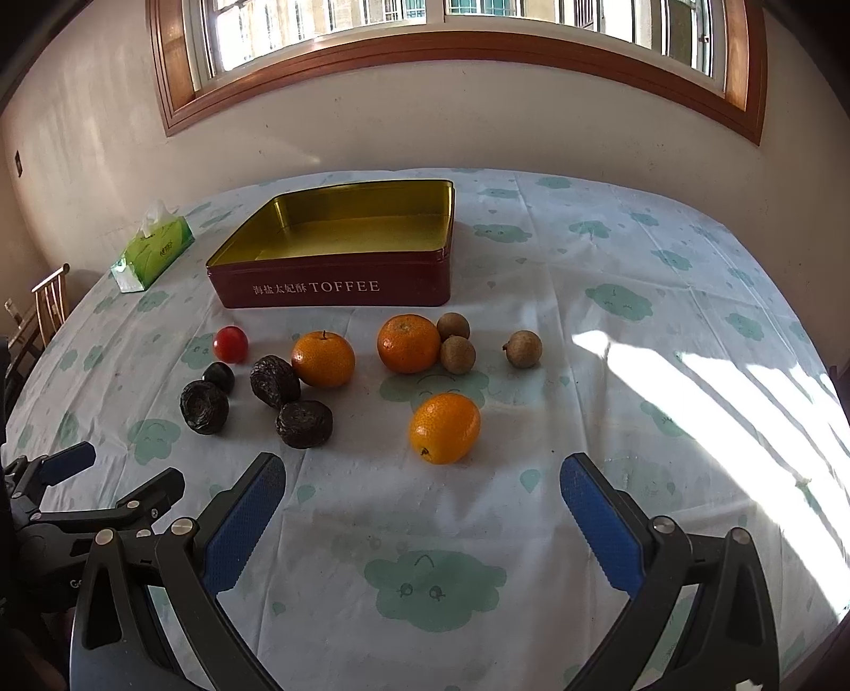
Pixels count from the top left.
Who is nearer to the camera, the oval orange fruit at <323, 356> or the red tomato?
oval orange fruit
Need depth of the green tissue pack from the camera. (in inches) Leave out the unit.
14
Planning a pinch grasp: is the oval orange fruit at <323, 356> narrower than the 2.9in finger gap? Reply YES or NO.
YES
